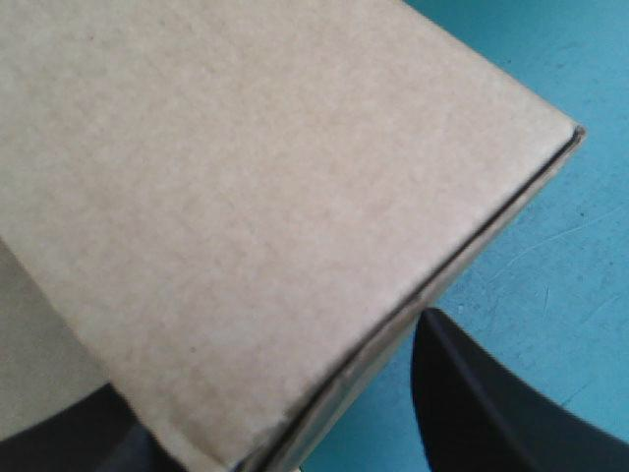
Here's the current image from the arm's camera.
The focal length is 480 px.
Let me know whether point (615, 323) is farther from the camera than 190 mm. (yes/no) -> Yes
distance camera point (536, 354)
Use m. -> 0.258 m
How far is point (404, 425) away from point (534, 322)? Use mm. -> 89 mm
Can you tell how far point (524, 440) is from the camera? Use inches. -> 2.7 in
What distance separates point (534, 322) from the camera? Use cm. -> 26.4 cm
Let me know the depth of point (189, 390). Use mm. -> 78 mm
